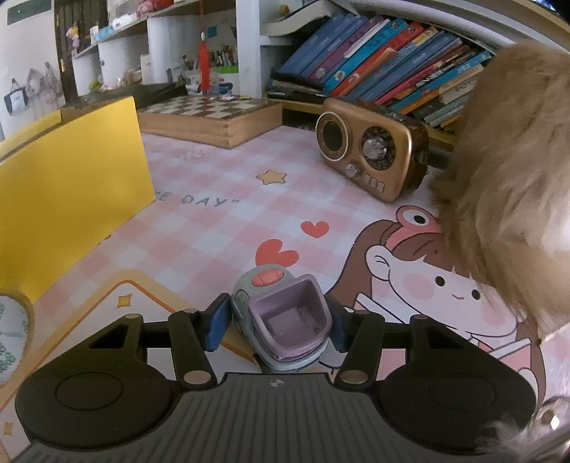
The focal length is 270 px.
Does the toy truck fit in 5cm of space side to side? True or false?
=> True.
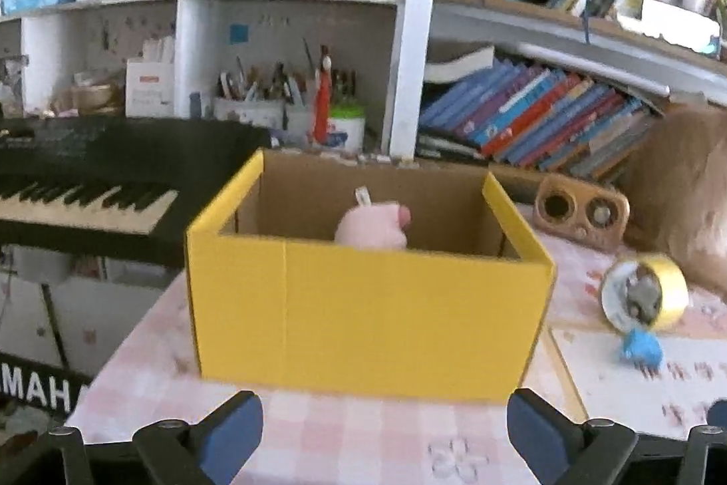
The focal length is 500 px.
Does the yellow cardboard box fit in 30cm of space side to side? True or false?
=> True.
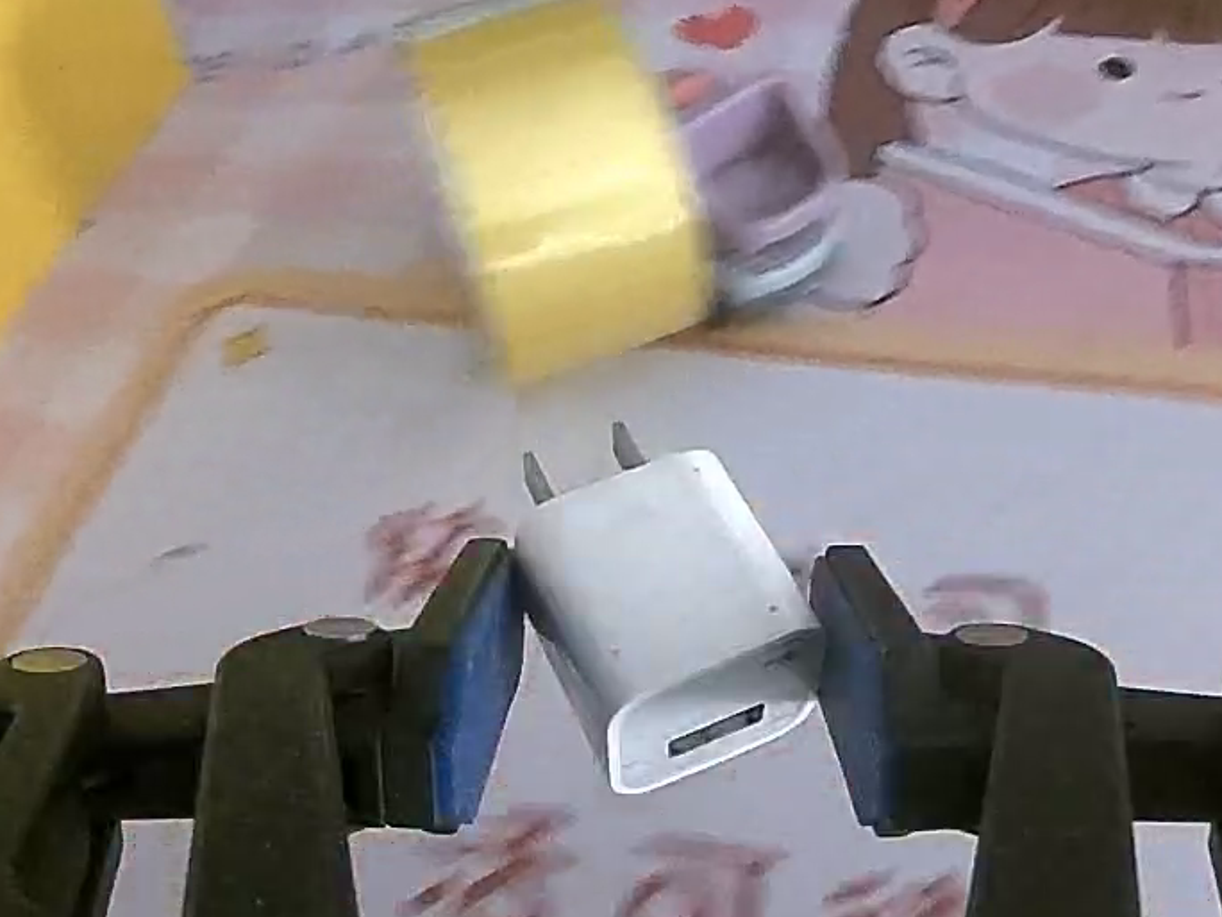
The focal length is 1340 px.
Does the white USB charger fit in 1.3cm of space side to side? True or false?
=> False.
